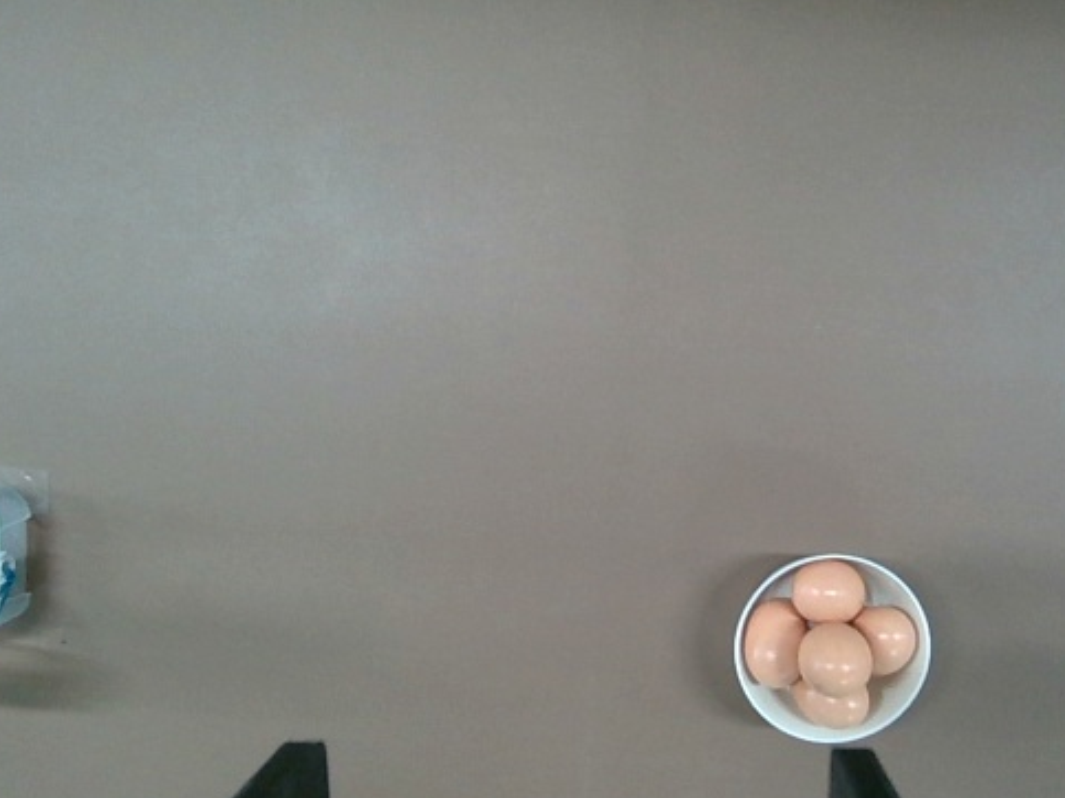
<question>Before I go further, how long is the egg at <777, 627>?</question>
<answer>About 5.1 centimetres.</answer>
<question>What's the camera depth reading for the egg at <777, 627>?</question>
<answer>About 51.6 centimetres.</answer>
<question>Please compute the straight-line distance between the egg at <777, 627> and the bowl at <889, 589>.</question>
<answer>About 7.6 centimetres.</answer>
<question>How broad is the egg at <777, 627>?</question>
<answer>About 3.2 centimetres.</answer>
